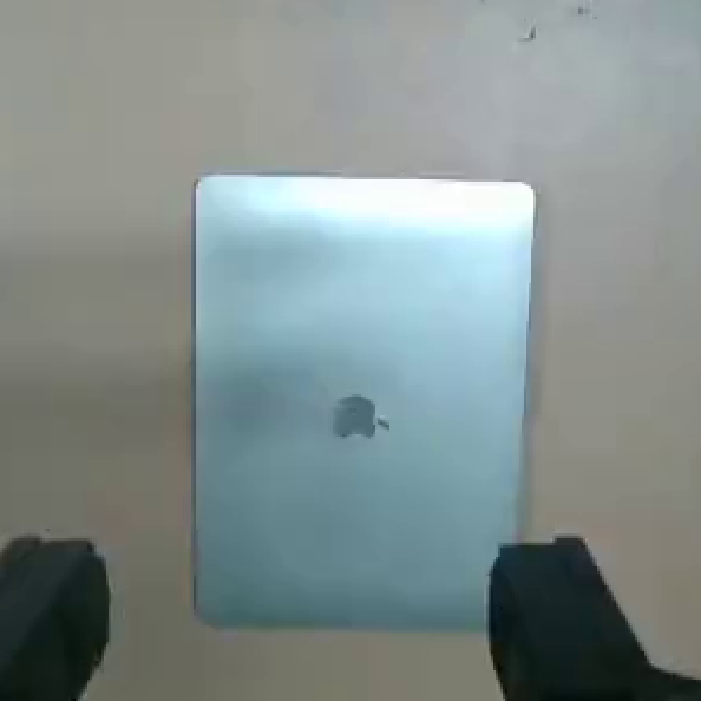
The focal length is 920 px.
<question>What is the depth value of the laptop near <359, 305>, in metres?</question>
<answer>0.587 m, roughly.</answer>
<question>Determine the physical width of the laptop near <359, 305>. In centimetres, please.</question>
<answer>21.6 cm</answer>
